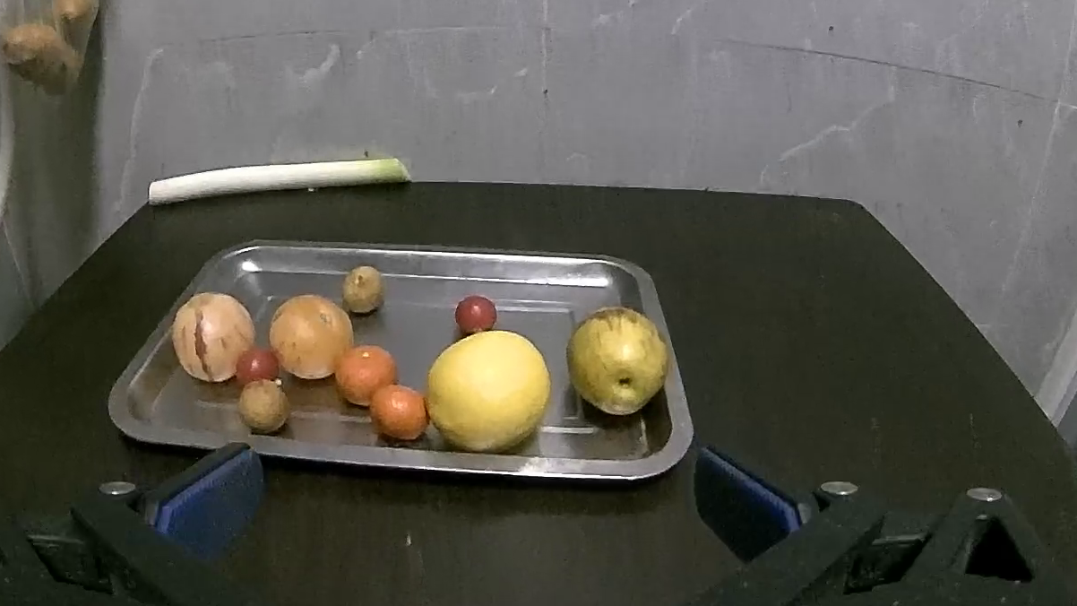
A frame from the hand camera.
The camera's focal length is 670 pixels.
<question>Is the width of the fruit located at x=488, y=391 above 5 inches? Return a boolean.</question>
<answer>false</answer>
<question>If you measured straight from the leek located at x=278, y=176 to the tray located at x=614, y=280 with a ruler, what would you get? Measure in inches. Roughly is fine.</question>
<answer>13</answer>
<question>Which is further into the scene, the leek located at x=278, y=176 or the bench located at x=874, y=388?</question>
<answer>leek</answer>
